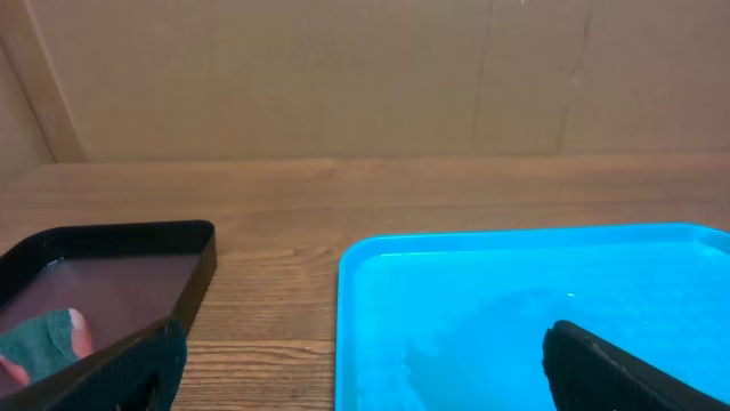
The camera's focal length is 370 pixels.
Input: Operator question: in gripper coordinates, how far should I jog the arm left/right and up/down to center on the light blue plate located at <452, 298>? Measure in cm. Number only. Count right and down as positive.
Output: (7.7, 14.7)
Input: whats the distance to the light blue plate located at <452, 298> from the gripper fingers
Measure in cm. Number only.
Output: 25.3
